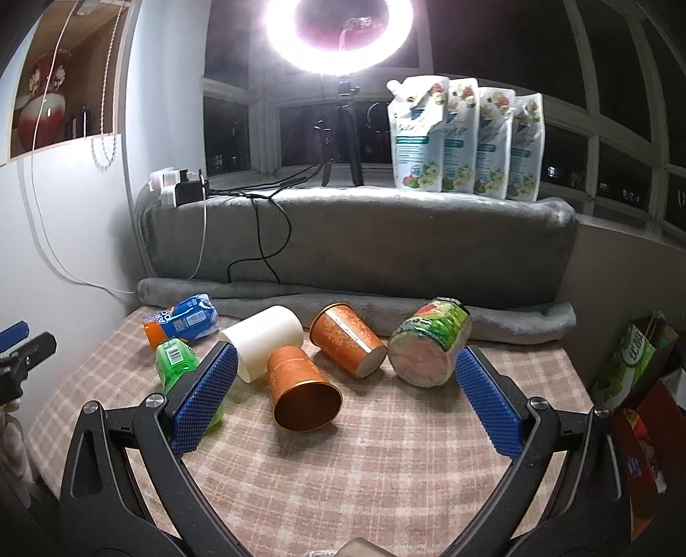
Question: Which is nearest the camera out of pixel column 306, row 443 and pixel column 435, row 176?
Answer: pixel column 306, row 443

Question: I need to know which is nearer the camera, pixel column 339, row 64 or pixel column 167, row 348.
Answer: pixel column 167, row 348

Question: How much distance separates the camera from pixel column 303, row 492? (Unit: m)
Answer: 0.172 metres

Question: Give me the range from the camera to pixel column 471, row 98. (Unit: m)
Answer: 0.351 metres

Question: Give the depth of pixel column 267, row 138 relative to the camera. (Unit: m)
Answer: 1.033 metres

